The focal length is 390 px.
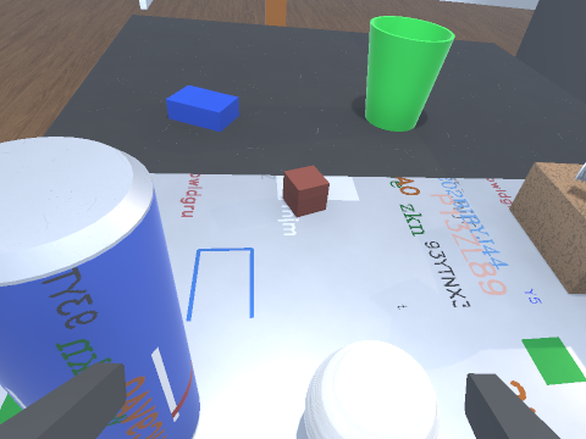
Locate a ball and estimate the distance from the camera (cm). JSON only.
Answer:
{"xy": [370, 395], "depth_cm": 14.0}

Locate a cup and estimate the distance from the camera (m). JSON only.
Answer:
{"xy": [402, 68], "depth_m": 0.368}

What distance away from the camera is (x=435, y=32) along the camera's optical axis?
40.0cm

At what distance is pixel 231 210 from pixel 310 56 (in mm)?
375

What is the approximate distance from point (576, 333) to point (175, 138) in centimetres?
35.7

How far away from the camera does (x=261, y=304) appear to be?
0.775 ft

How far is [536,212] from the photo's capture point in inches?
11.30

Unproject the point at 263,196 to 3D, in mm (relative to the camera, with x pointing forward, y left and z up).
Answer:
(315, 23, 18)

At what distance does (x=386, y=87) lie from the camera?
0.39 m

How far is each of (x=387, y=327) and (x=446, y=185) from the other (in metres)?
0.17

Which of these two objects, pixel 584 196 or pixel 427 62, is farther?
pixel 427 62

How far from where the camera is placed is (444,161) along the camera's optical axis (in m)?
0.38

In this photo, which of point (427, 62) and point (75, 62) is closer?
point (427, 62)

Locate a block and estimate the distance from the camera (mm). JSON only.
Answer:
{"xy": [305, 190], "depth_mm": 284}

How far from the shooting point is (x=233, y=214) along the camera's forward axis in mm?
297

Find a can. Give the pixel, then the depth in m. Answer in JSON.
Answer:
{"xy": [65, 277], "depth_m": 0.085}

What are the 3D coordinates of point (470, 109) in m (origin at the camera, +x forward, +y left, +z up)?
(0.483, -0.231, 0.143)

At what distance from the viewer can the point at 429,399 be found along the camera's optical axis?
14.6 centimetres

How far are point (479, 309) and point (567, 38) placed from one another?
25.83 inches

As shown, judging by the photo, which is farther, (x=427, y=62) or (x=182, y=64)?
(x=182, y=64)

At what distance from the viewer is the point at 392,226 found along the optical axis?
29.7 cm
